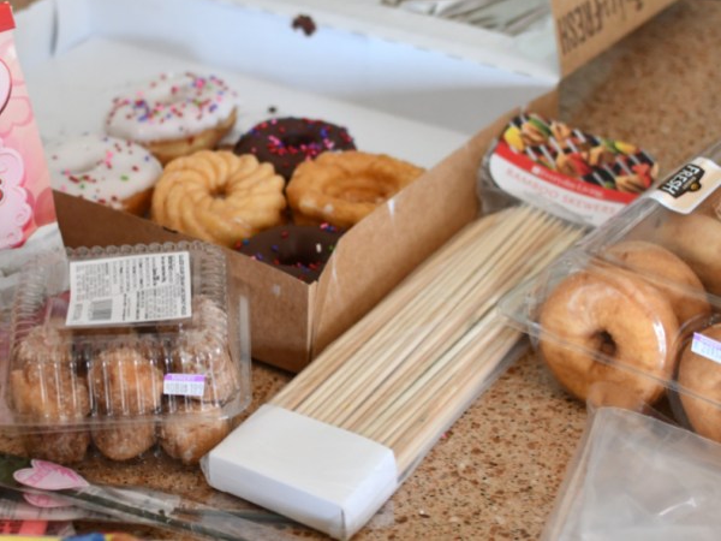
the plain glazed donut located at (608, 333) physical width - 3 inches
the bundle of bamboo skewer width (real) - 3 inches
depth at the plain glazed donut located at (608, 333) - 41 inches
